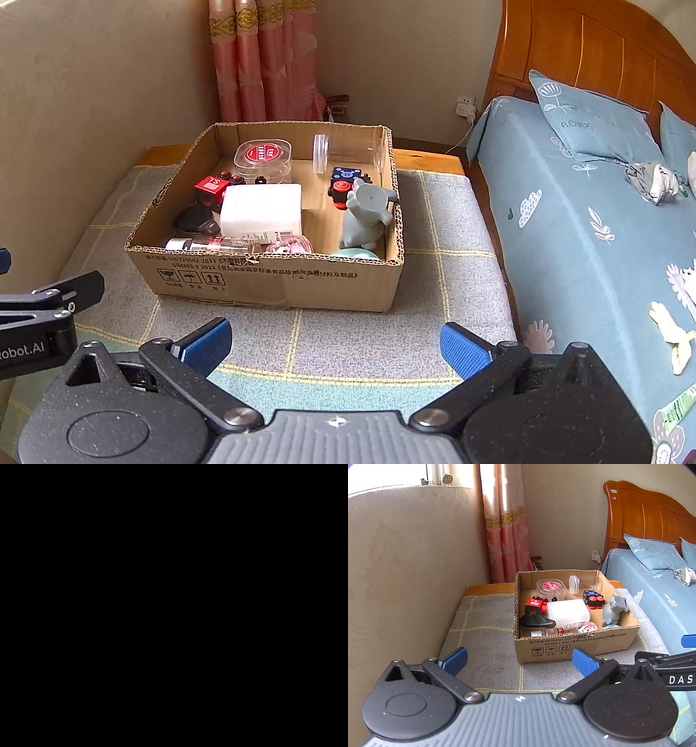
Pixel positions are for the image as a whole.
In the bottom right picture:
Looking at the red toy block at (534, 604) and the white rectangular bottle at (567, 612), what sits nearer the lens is the white rectangular bottle.
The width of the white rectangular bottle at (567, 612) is 0.088m.
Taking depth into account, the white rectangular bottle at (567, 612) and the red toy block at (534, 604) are 0.083m apart.
